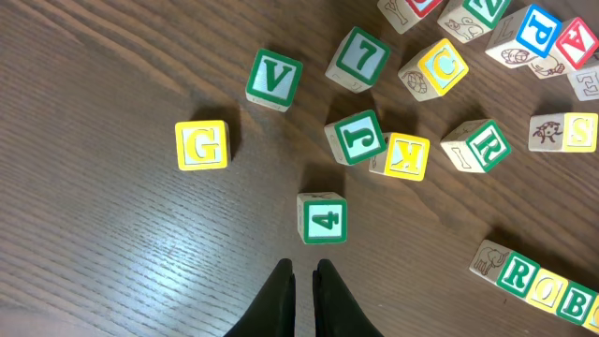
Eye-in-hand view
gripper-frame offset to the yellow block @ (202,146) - left 6.1 centimetres, up 0.1 centimetres and forward 10.6 centimetres
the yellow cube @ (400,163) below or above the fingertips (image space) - above
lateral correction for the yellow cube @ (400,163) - right
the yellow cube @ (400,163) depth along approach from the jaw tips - 12.1 centimetres
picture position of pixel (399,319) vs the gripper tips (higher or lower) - lower
